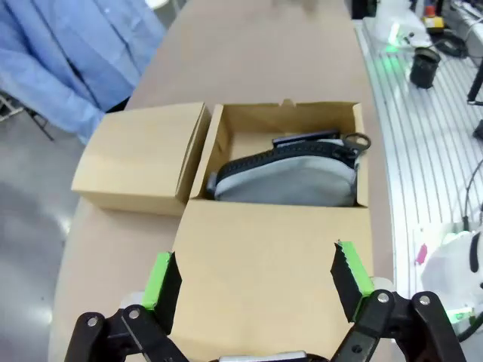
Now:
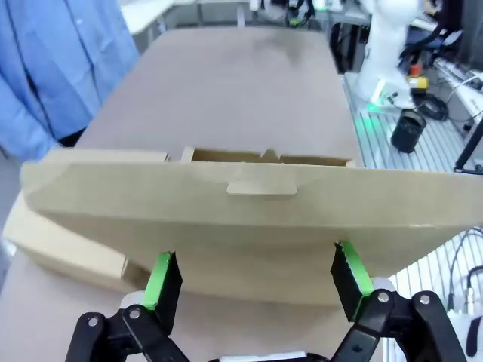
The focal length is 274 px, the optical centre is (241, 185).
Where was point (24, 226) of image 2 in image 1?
[90, 177]
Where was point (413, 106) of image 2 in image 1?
[430, 45]
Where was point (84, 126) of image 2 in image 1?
[128, 96]
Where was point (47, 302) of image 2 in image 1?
[112, 237]
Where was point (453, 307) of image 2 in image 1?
[468, 228]
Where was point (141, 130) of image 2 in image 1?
[179, 90]
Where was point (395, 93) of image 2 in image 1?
[412, 34]
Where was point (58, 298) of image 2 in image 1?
[121, 232]
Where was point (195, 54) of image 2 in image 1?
[218, 18]
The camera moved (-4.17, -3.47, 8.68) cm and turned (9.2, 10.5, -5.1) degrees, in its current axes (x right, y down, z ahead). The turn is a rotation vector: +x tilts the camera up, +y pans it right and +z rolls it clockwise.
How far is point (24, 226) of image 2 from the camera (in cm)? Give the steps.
In image 1: (90, 177)
Lens distortion: too large to triangulate
Depth by eye ≈ 30.0 cm
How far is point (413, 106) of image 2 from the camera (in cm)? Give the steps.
In image 1: (430, 45)
Lens distortion: too large to triangulate
Depth by eye ≈ 79.0 cm
